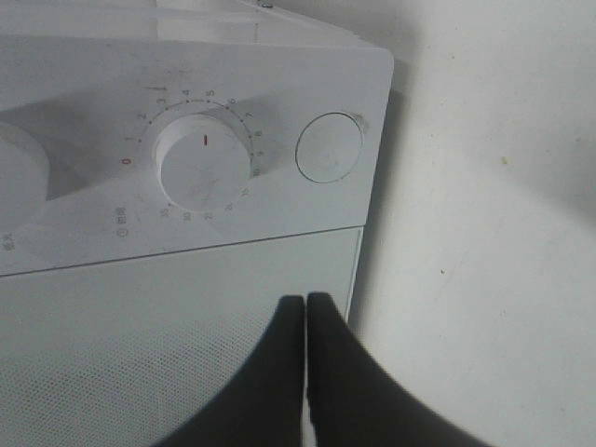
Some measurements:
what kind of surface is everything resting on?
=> a plain white or light grey surface
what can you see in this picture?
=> a white appliance with round dials and a round button on its panel, plus dark gripper fingers at the bottom edge.
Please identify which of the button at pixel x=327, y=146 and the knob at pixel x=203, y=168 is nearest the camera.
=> The knob
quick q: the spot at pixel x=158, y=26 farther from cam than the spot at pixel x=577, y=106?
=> Yes
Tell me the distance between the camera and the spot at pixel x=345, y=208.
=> Approximately 9.6 in
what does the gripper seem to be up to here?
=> it looks like it's getting close to the front of a white appliance, maybe to work its controls.
